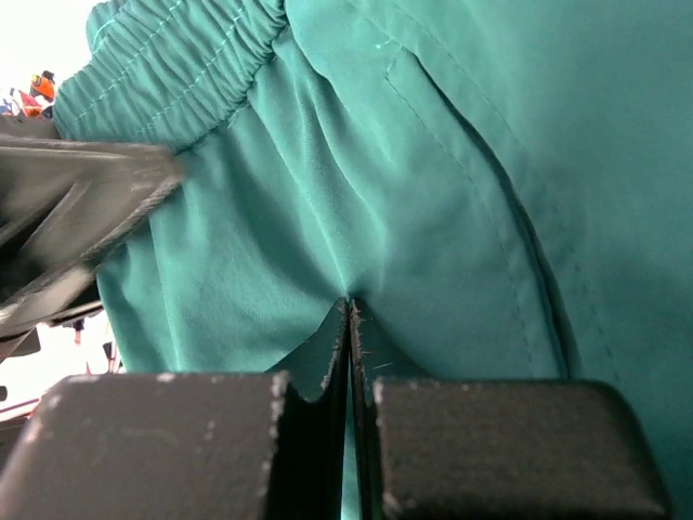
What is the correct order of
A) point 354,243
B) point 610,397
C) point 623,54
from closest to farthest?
point 610,397 → point 623,54 → point 354,243

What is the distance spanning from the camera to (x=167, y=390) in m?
0.035

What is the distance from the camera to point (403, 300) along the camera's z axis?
134mm

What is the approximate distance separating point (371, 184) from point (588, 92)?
0.065 m

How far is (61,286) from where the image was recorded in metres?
0.163

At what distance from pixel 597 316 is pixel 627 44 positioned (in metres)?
0.066

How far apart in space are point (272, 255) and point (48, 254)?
0.089 m

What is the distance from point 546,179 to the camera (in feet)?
0.367

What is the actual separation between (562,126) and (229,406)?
106 millimetres

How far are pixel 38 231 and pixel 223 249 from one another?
72mm

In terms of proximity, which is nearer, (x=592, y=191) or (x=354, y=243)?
(x=592, y=191)

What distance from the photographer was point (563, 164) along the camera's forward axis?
109 millimetres

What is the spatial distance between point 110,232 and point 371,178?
0.108 metres

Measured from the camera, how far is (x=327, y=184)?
0.149 metres

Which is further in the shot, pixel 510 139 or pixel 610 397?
pixel 510 139

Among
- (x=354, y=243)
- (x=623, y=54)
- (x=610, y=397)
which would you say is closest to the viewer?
(x=610, y=397)

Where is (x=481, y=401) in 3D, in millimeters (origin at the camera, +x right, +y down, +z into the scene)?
(10, 11, 34)

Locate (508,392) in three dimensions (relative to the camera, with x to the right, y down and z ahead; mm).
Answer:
(13, 11, 34)

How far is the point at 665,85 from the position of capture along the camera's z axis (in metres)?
0.093

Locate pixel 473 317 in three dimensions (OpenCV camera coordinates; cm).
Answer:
(3.6, 1.8, 12.6)

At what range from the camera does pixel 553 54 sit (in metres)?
0.104

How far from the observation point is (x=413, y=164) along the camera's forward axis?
132 millimetres
